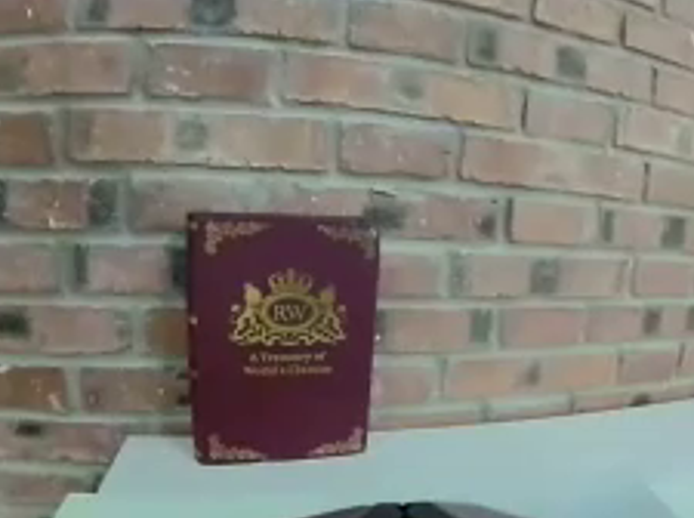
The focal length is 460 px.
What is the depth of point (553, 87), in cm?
45.6
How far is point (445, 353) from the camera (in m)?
0.478
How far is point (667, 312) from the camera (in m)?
0.550
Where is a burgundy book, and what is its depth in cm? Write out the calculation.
Position in the image: (276, 291)
Edges: (189, 337), (371, 337)
Span in the image = 371 - 189 = 182 px
Real span ~ 15.3 cm
Depth = focal length * real span / span in the image = 460 * 15.3 / 182 = 38.7 cm
